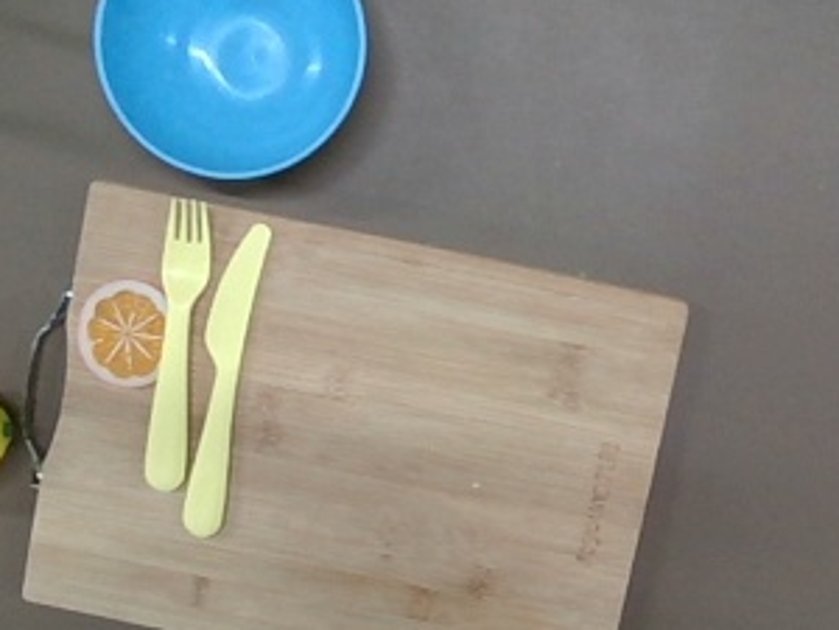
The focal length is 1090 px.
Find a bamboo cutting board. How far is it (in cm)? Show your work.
Position in the image: (353, 446)
Endpoints: (66, 389), (641, 510)
Span in pixels = √((641 − 66)² + (510 − 389)²) = 588 px
Actual span ≈ 32.1 cm
Depth = focal length × actual span / span in pixels = 1090 × 32.1 / 588 = 59.5 cm
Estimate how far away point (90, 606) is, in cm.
60.2
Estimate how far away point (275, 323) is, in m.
0.586
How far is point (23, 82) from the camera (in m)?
0.589
